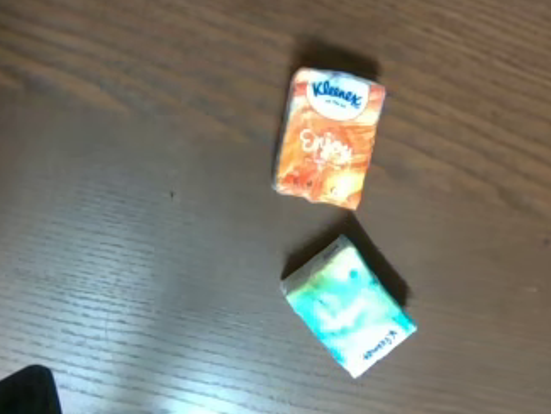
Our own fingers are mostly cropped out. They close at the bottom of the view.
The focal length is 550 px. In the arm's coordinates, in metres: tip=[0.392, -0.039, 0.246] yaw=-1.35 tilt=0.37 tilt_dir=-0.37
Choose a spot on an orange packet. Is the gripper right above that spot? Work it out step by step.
Orange packet: pixel (334, 100)
Where the gripper would land: (233, 197)
Gap right in the picture: about 0.054 m
Gap up in the picture: about 0.059 m
Picture right, in the arm's axes = (cos(yaw), sin(yaw)) = (cos(-1.35), sin(-1.35)) = (0.219, -0.976)
Picture up, in the arm's axes = (-sin(yaw), cos(yaw)) = (0.976, 0.219)
Move = gap right * picture right + gap up * picture up = 0.054 * (0.219, -0.976) + 0.059 * (0.976, 0.219) = (0.069, -0.040) m
Target = tip + move = (0.392, -0.039) + (0.069, -0.040) = (0.461, -0.079) m
Distance to move = sqrt(0.069^2 + (-0.040)^2) = 0.080 m
Lined up (within 0.02 m)? 0.080 >= 0.02, so no
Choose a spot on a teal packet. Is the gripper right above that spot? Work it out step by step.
Teal packet: pixel (345, 306)
Where the gripper would land: (233, 197)
Gap right in the picture: about 0.064 m
Gap up in the picture: about -0.063 m
Picture right, in the arm's axes = (cos(yaw), sin(yaw)) = (cos(-1.35), sin(-1.35)) = (0.219, -0.976)
Picture up, in the arm's axes = (-sin(yaw), cos(yaw)) = (0.976, 0.219)
Move = gap right * picture right + gap up * picture up = 0.064 * (0.219, -0.976) + (-0.063) * (0.976, 0.219) = (-0.047, -0.076) m
Target = tip + move = (0.392, -0.039) + (-0.047, -0.076) = (0.345, -0.115) m
Distance to move = sqrt((-0.047)^2 + (-0.076)^2) = 0.089 m
Lined up (within 0.02 m)? 0.089 >= 0.02, so no
